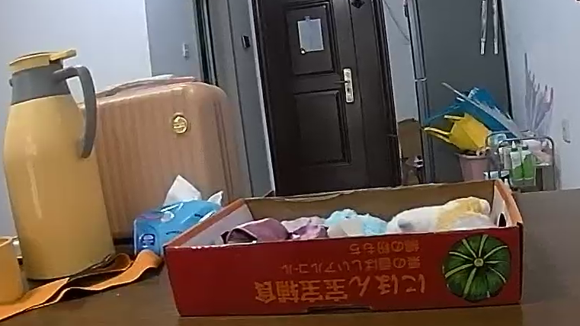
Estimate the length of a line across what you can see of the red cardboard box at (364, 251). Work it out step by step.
Physical size ~ 32.2 cm
Opposite edges: (166, 265), (522, 240)
Size in the image = sqrt((522 - 166)**2 + (265 - 240)**2) = 357 px
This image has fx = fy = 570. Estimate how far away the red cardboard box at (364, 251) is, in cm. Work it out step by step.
Depth = focal length * physical size / size in the image = 570 * 32.2 / 357 = 51.4 cm
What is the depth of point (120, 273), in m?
0.696
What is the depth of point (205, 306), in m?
0.525
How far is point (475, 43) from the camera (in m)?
3.137
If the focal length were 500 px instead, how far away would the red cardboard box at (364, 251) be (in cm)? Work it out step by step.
Depth = focal length * physical size / size in the image = 500 * 32.2 / 357 = 45.1 cm
